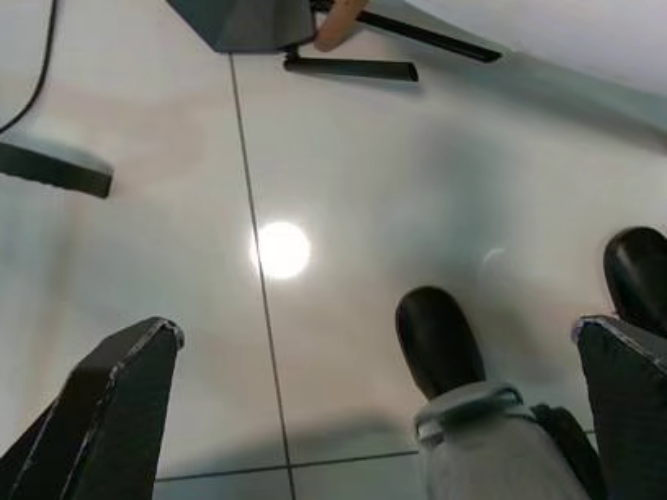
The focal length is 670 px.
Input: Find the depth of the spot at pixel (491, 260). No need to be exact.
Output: Roughly 72 cm.
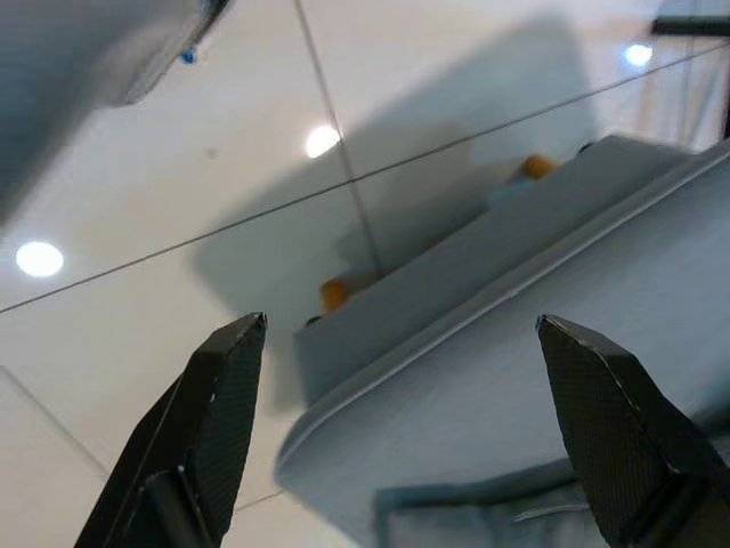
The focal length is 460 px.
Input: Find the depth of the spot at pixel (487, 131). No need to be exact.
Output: Roughly 75 cm.
